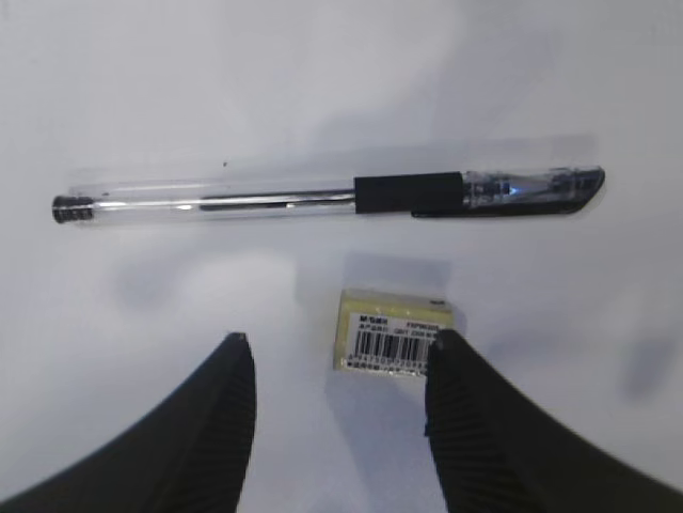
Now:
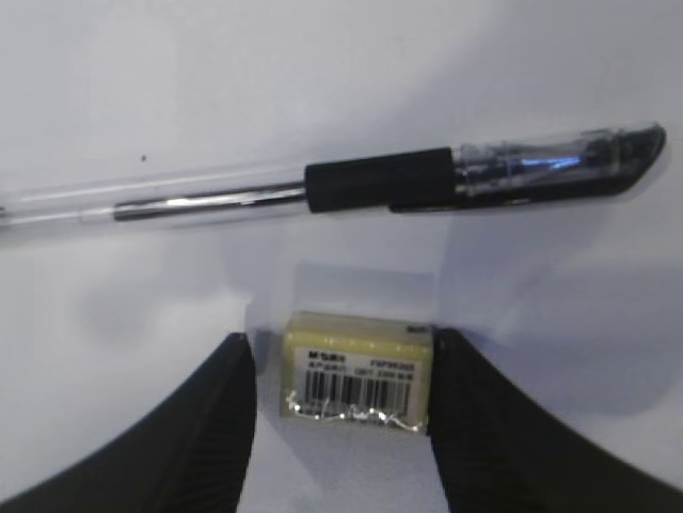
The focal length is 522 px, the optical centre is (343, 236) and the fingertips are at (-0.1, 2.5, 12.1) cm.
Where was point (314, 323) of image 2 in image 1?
[361, 296]
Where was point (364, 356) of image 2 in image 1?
[402, 319]
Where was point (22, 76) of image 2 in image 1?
[134, 89]
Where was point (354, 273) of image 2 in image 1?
[388, 260]
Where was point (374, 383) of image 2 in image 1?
[408, 340]
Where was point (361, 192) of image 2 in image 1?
[398, 199]
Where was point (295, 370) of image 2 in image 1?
[348, 331]
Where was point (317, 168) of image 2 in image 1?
[363, 180]
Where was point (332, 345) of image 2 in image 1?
[378, 311]
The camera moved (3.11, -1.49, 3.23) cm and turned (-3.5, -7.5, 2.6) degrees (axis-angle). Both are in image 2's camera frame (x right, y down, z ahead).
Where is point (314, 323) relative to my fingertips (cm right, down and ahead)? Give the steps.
Same point in image 1: (361, 296)
Lens distortion: small
With the camera's turn undone = (361, 296) rotated by (3.5, 7.5, -2.6) degrees = (432, 262)
Shift in x = 432 - 314 = 118 px
Pixels from centre = 432 - 343 = 89 px
Depth = (focal length × move right - pixels from centre × move ahead) / shift = (522 × 3.11 - 89 × 3.23) / 118 = (1623.42 - 287.47) / 118 = 1335.95 / 118 = 11.3 cm
Right of the camera = (x - centre x) × depth / focal length = (314 - 343) × 11.3 / 522 = -0.6 cm
Down from the camera = (y - centre y) × depth / focal length = (323 - 236) × 11.3 / 522 = 1.9 cm
Offset = (right, down, depth) - fingertips = (-0.6, 1.9, 11.3) - (-0.1, 2.5, 12.1) = (-0.5, -0.6, -0.8) cm
Between the fingers? yes
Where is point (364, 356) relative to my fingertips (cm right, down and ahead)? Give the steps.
Same point in image 1: (402, 319)
Lens distortion: small
With the camera's turn undone = (402, 319) rotated by (3.5, 7.5, -2.6) degrees = (475, 284)
Shift in x = 475 - 364 = 111 px
Pixels from centre = 475 - 343 = 132 px
Depth = (focal length × move right - pixels from centre × move ahead) / shift = (522 × 3.11 - 132 × 3.23) / 111 = (1623.42 - 426.36) / 111 = 1197.06 / 111 = 10.8 cm
Right of the camera = (x - centre x) × depth / focal length = (364 - 343) × 10.8 / 522 = 0.4 cm
Down from the camera = (y - centre y) × depth / focal length = (356 - 236) × 10.8 / 522 = 2.5 cm
Offset = (right, down, depth) - fingertips = (0.4, 2.5, 10.8) - (-0.1, 2.5, 12.1) = (0.5, 0.0, -1.3) cm
Between the fingers? yes
